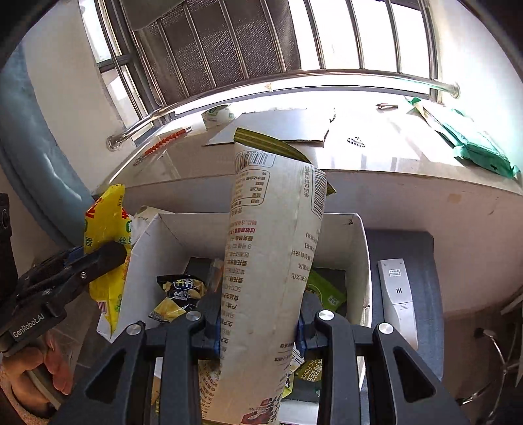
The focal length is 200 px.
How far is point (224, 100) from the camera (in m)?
0.733
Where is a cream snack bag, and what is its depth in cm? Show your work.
Location: (271, 262)
Endpoints: (222, 281), (303, 293)
Apparent size = √((303 - 222)² + (293 - 281)²) = 82 px
True size ≈ 3.5 cm
Depth = focal length × true size / apparent size = 200 × 3.5 / 82 = 8.5 cm
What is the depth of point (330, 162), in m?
0.273
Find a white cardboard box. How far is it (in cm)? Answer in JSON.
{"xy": [356, 248], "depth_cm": 20.2}
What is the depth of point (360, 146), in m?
0.286
